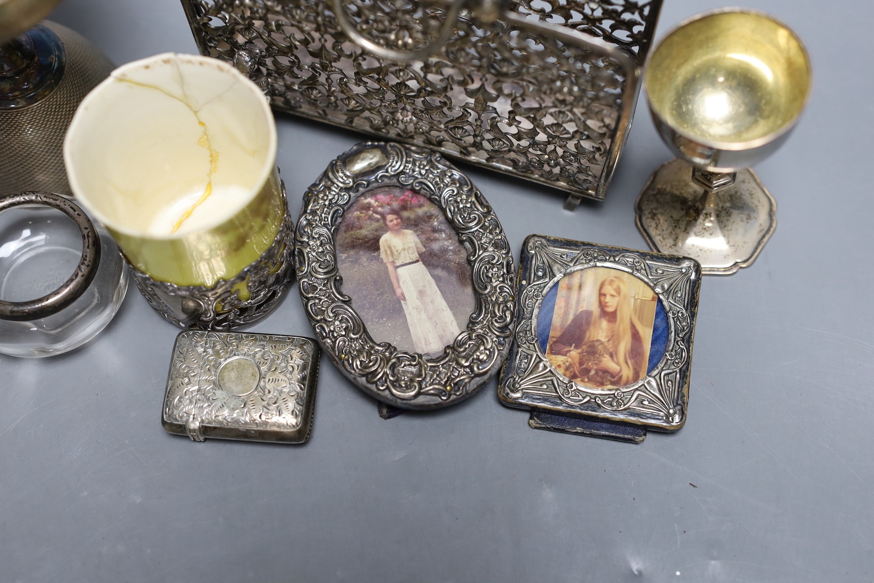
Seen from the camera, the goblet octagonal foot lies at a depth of 15.2 inches.
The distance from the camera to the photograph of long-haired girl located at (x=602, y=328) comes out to 14.2 inches.
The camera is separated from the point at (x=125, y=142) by 13.5 inches.
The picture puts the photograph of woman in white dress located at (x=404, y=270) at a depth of 14.1 inches.
